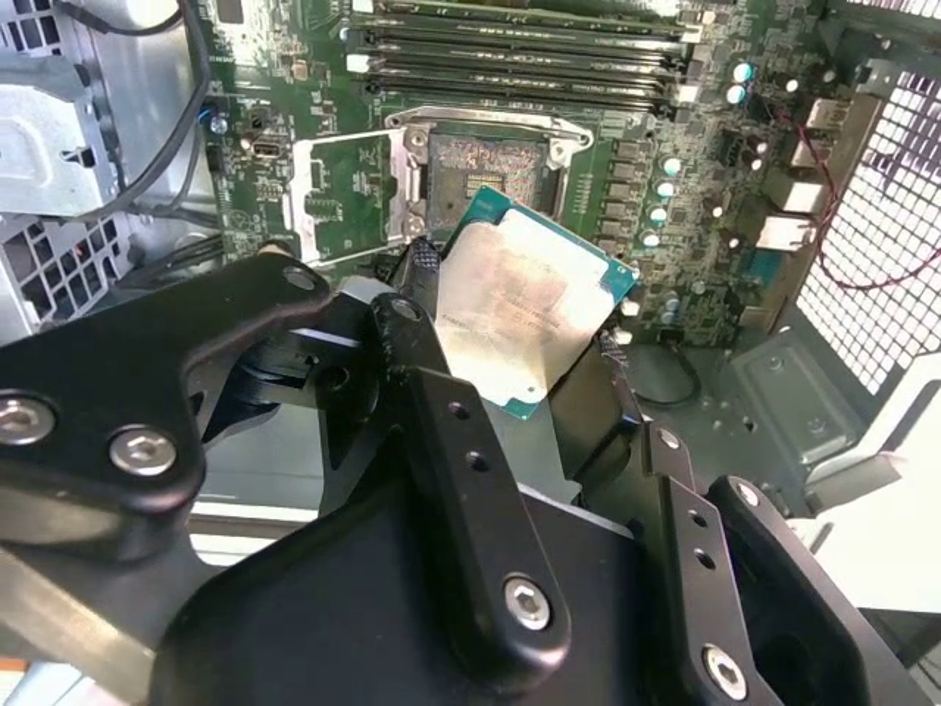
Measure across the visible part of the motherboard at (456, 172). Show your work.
True size ~ 30.0 cm
Endpoints: (212, 172), (816, 172)
Size in pixels = 816 - 212 = 604 px
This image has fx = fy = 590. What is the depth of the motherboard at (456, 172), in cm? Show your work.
Distance from the camera = focal length * true size / size in pixels = 590 * 30.0 / 604 = 29.3 cm
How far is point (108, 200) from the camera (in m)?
0.232
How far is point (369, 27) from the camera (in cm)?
25.8
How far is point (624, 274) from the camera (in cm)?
14.1
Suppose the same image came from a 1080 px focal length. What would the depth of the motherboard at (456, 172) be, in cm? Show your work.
Distance from the camera = focal length * true size / size in pixels = 1080 * 30.0 / 604 = 53.6 cm
